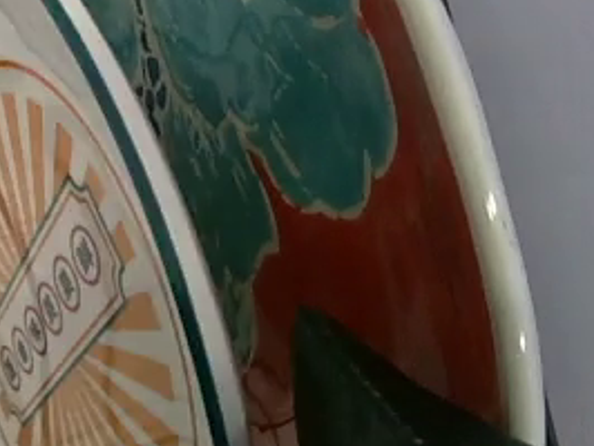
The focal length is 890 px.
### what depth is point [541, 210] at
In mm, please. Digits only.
396

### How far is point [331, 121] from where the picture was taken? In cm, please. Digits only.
15.0

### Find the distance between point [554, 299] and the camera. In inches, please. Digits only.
15.8

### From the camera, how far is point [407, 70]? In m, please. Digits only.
0.117

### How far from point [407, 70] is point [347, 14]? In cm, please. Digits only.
2.3

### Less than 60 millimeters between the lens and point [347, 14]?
no

